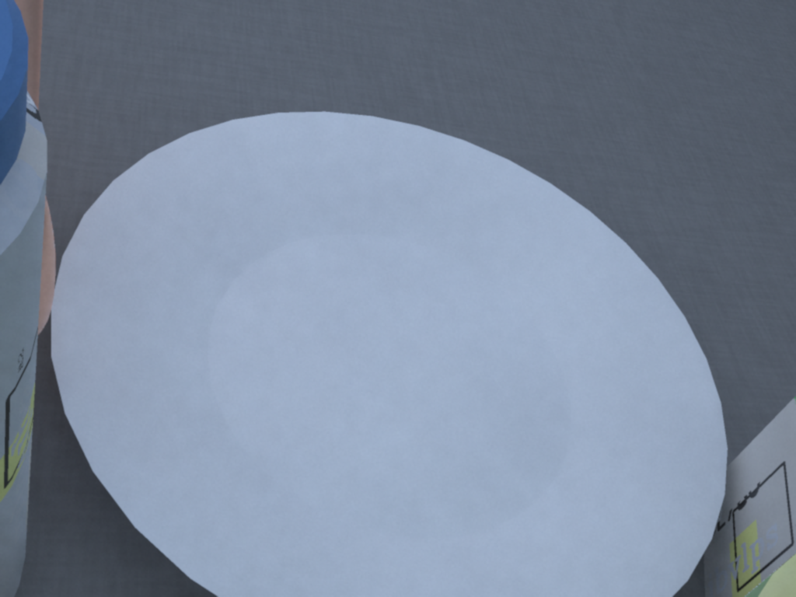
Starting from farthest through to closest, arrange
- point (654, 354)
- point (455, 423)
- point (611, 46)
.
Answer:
1. point (611, 46)
2. point (654, 354)
3. point (455, 423)

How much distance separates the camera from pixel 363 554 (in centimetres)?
25.2

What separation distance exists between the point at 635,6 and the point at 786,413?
30.4 centimetres

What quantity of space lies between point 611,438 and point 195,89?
19.4cm

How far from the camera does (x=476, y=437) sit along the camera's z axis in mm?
293

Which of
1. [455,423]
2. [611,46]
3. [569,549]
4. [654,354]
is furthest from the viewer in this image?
[611,46]

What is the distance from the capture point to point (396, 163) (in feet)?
1.146

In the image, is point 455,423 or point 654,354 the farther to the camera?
point 654,354

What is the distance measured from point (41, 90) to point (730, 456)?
26.1 centimetres

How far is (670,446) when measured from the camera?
0.297m

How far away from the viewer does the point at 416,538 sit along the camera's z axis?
0.264 meters

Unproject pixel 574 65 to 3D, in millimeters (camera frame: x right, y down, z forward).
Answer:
(81, -107, 459)

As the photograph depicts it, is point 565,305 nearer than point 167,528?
No

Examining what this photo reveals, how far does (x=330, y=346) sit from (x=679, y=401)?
10.9 cm

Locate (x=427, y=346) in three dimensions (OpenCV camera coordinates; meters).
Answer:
(0.009, 0.015, 0.311)

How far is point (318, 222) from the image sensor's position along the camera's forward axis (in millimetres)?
331

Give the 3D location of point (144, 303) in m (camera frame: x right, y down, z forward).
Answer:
(-0.071, 0.001, 0.280)

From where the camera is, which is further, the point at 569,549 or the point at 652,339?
the point at 652,339

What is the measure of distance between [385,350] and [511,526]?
0.066 metres

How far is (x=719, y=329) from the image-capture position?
364mm

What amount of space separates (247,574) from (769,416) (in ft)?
0.648

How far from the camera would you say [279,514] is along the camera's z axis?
0.829ft

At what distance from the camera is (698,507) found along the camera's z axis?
279mm
